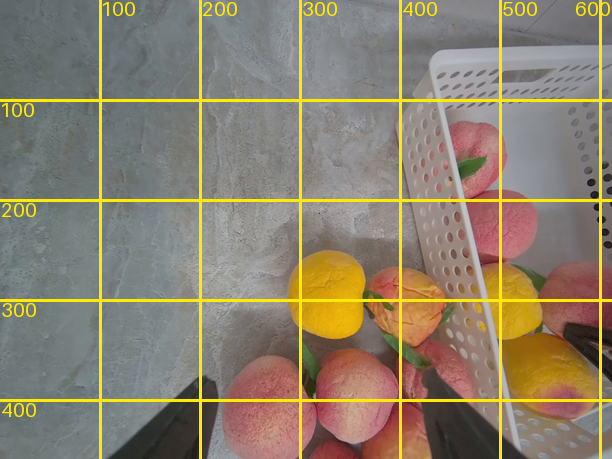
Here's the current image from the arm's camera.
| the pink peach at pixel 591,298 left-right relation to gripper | right |
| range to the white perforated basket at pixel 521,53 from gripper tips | 30 cm |
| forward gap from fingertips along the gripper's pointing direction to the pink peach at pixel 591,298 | 12 cm |
